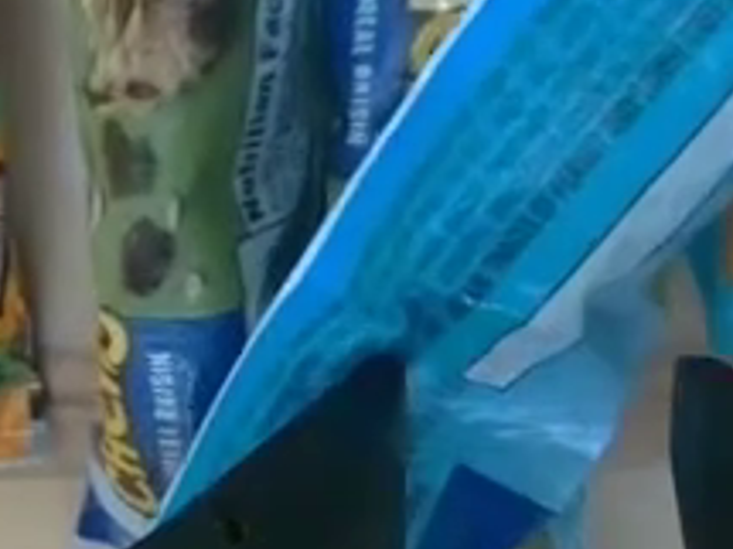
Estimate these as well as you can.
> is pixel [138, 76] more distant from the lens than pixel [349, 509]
Yes.
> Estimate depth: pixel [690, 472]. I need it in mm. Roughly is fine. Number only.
98
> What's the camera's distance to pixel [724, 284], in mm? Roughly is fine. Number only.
127
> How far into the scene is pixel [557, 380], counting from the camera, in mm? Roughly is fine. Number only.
114
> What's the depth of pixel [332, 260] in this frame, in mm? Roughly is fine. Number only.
111
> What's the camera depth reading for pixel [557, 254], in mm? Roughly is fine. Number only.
106
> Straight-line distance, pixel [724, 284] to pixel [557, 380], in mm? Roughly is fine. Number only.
28
